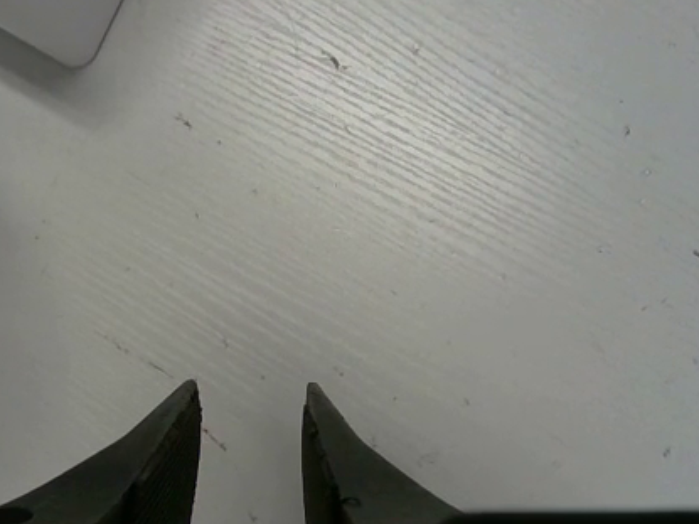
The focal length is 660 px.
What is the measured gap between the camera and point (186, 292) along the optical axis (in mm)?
258

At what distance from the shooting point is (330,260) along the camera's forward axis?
257 millimetres

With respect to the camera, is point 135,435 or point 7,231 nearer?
point 135,435

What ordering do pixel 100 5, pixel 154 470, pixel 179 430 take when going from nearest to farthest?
pixel 154 470 → pixel 179 430 → pixel 100 5

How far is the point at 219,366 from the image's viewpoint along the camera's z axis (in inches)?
10.16

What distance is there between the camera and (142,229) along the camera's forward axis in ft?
0.850

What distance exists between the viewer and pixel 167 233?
0.259m

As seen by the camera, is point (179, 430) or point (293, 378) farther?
point (293, 378)

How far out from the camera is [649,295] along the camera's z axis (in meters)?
0.253

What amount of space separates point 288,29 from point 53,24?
0.085 m

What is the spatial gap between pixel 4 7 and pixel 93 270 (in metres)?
0.102

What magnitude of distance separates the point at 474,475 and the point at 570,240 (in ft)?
0.315

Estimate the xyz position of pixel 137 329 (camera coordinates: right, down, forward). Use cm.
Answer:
(-8.6, 2.7, 25.9)

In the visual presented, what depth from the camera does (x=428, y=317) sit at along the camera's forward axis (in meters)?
0.255

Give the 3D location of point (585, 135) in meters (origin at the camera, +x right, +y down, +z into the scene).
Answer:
(0.085, -0.045, 0.254)

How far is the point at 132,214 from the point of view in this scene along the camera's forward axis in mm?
259

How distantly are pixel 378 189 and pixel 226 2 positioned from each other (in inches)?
3.64

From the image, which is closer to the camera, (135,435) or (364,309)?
(135,435)

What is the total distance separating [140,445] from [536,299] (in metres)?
0.185

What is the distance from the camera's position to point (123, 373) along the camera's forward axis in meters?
0.259

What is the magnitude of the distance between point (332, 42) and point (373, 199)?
0.061 metres

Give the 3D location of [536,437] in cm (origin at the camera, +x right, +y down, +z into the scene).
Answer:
(7.1, 6.7, 25.4)

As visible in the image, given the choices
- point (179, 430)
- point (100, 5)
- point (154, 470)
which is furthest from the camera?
point (100, 5)
